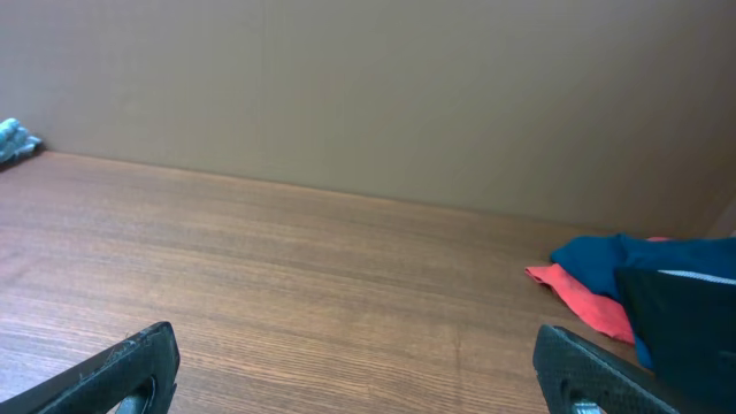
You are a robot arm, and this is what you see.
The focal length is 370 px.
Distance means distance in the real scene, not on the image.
Straight-line distance, the spot at (222,178) to the spot at (207,227): 6 inches.
In this image, the depth of the spot at (290,276) is roughly 16 inches.
The distance from the camera to the spot at (395,154) is 23 inches.
Seen from the camera, the spot at (222,178) lies at a depth of 25 inches.
The scene depth at the spot at (207,227) is 19 inches.
Of the spot at (359,335) and the spot at (305,40), the camera is closer to the spot at (359,335).
From where the picture was taken, the spot at (446,367) is about 13 inches away.
